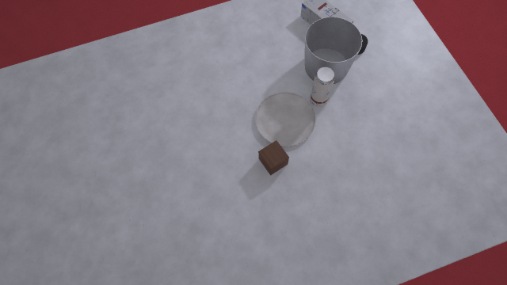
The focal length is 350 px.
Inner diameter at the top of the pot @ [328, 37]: 0.154 m
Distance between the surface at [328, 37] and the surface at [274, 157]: 0.429 m
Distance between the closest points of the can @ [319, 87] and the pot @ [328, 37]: 0.016 m
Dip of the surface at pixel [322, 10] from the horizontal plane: 0°
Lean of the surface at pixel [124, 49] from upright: 90°
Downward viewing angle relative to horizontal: 67°
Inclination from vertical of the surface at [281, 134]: 90°
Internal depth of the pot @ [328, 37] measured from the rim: 0.128 m
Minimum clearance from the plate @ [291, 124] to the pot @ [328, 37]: 0.072 m
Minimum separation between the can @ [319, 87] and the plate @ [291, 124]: 0.009 m
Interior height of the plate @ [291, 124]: 0.010 m
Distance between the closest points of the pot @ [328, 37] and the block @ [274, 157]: 0.244 m
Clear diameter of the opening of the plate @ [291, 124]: 0.172 m
